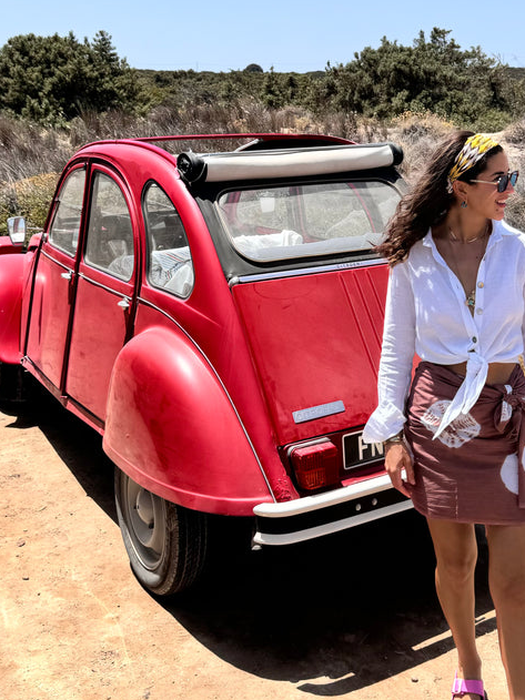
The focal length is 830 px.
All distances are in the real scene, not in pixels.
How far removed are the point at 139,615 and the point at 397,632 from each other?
1135mm

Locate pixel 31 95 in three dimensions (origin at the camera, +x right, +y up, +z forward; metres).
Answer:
(-6.33, 7.01, 23.07)

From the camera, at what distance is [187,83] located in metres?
40.3

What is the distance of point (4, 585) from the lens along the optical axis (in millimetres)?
4020

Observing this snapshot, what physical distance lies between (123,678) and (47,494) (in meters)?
1.86

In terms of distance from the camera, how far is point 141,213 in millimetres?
3901

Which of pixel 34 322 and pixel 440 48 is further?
pixel 440 48

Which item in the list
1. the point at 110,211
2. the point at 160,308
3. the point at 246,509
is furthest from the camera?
the point at 110,211

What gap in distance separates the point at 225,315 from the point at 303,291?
0.37 m

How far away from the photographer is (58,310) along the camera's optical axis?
4.84m

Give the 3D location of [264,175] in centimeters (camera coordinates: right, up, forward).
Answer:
(1, 79, 371)

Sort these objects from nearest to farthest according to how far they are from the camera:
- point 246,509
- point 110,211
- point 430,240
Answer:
point 430,240, point 246,509, point 110,211

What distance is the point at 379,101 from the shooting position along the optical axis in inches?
826

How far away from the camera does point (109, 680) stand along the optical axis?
3.30m

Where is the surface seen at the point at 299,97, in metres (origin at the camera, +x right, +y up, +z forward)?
(1.04, 7.15, 23.08)

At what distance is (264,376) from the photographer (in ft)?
10.5

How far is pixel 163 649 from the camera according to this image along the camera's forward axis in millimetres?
3481

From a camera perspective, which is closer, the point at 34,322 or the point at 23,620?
the point at 23,620

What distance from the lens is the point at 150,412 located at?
3.35m

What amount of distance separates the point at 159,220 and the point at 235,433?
1.23 meters

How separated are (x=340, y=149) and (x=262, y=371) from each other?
1348 mm

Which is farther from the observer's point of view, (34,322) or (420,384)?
(34,322)

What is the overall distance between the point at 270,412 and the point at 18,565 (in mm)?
1786
